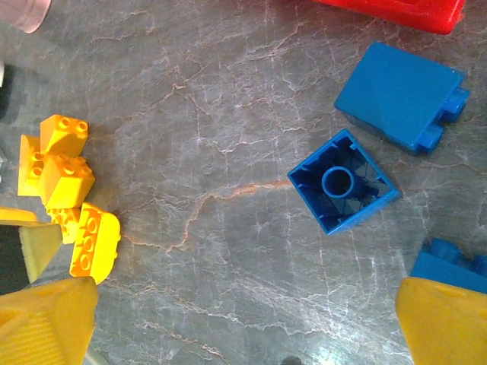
Which side of the photo is the blue lego at pixel column 399, row 94 on, left or right?
=> Right.
If a portrait-mode effect kept the foreground crisp and blurred the background, which of the yellow brick at pixel column 63, row 133 or the blue brick at pixel column 440, row 262 would end up blurrier?
=> The yellow brick.
If the arm drove the camera straight at either of the blue lego at pixel column 399, row 94 or the yellow brick at pixel column 63, row 133 at the same speed, which would leave less time to stop before impact?
=> The blue lego.
Suppose the lens faces north horizontally: is the blue lego at pixel column 399, row 94 more to the west or east of the image centre?
=> East.
In Hebrew reading order, which of the blue brick at pixel column 440, row 262 or the yellow brick at pixel column 63, row 133 would be read first?
=> The blue brick.
An arrow drawn on the photo from the blue brick at pixel column 440, row 262 to the yellow brick at pixel column 63, row 133 points which way horizontally, left or right?
=> Left.
